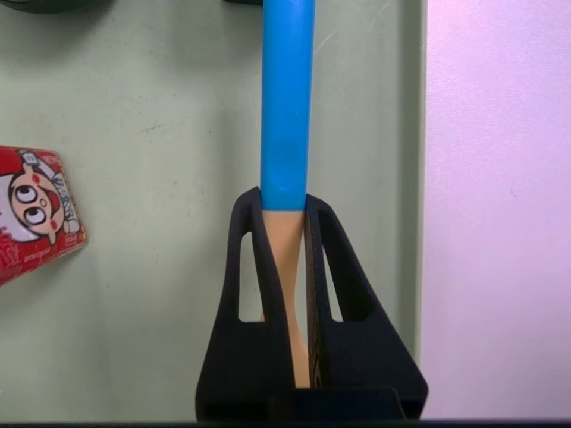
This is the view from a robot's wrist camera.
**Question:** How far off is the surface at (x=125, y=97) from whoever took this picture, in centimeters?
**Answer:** 17.6 cm

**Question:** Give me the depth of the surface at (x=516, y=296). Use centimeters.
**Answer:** 19.6 cm

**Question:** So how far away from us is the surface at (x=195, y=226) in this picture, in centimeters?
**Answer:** 18.4 cm

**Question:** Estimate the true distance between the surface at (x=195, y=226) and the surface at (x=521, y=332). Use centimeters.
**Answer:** 17.0 cm

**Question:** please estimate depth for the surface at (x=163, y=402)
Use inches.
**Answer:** 7.6 in

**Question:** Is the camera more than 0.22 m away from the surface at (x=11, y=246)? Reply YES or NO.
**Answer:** NO

